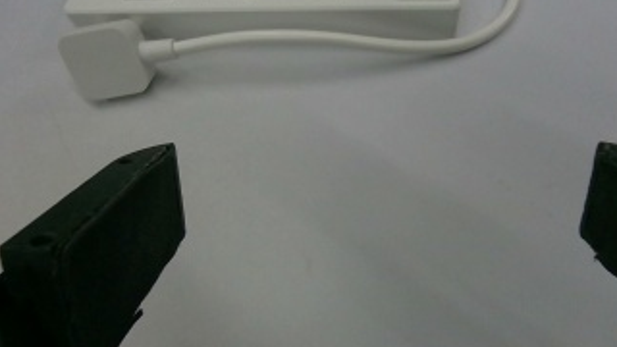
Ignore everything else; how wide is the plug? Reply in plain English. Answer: I'd say 3.7 cm.
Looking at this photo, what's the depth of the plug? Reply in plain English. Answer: The plug sits about 20.9 cm away.
